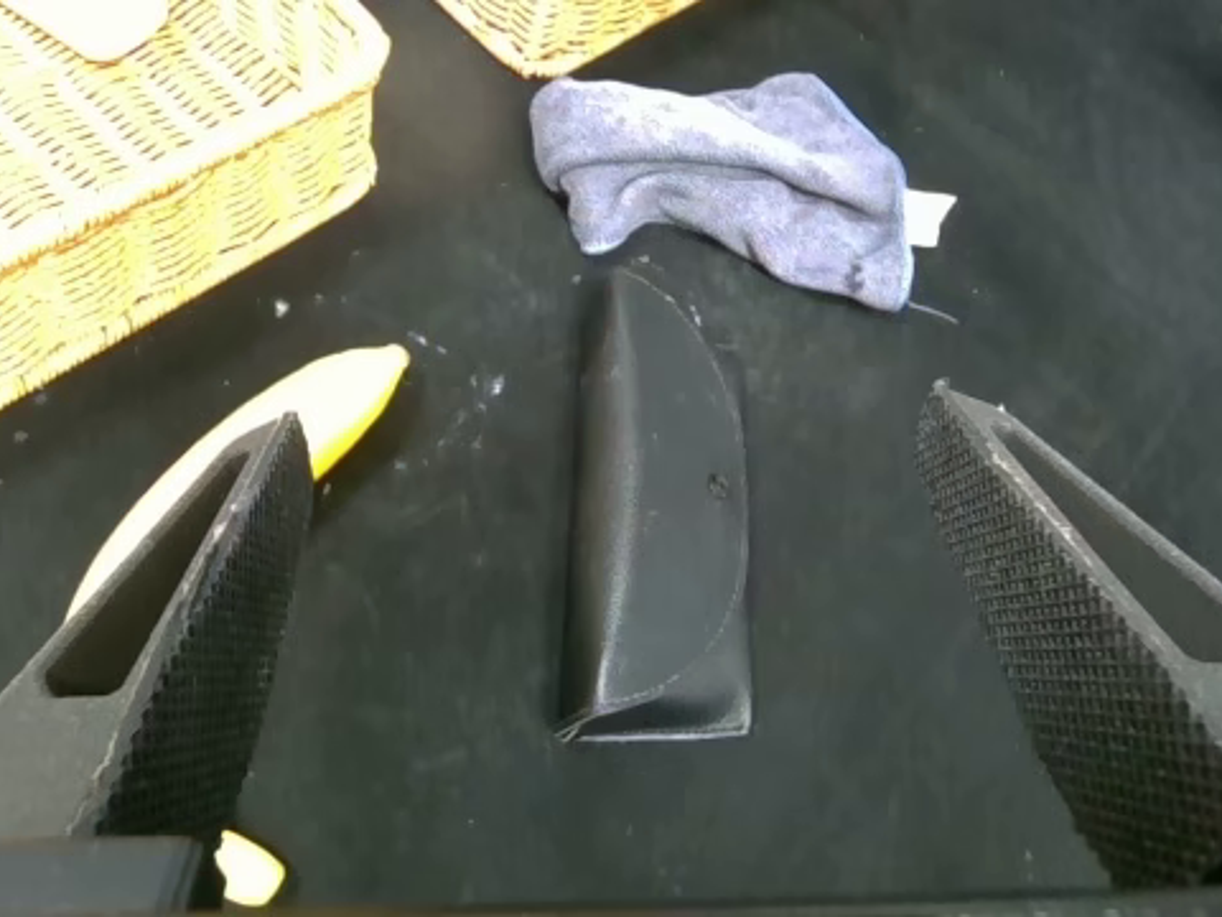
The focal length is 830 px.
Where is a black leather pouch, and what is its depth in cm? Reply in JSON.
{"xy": [655, 658], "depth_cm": 26.4}
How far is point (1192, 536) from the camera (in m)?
0.376
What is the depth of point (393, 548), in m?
0.294
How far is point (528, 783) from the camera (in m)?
0.270
